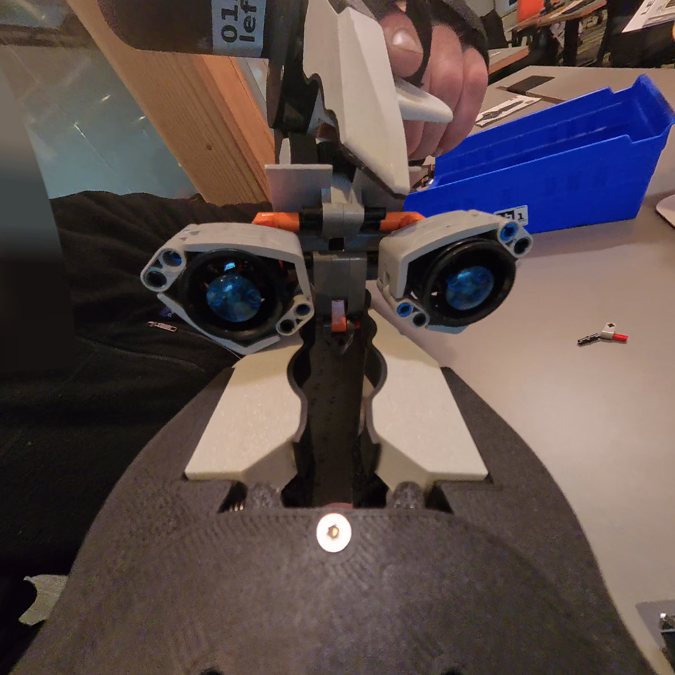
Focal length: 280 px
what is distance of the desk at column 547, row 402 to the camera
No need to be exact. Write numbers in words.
Twenty-four centimetres.
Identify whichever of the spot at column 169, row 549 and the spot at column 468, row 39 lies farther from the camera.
The spot at column 468, row 39.
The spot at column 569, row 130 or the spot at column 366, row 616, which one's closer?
The spot at column 366, row 616.
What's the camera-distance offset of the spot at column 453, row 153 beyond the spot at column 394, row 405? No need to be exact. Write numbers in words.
Forty-six centimetres.
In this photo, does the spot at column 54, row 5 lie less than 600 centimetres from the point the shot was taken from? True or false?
True.
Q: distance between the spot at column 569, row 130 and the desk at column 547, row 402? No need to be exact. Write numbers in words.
Forty-eight centimetres.
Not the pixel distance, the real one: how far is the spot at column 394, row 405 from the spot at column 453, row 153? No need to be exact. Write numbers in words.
Sixty-two centimetres.
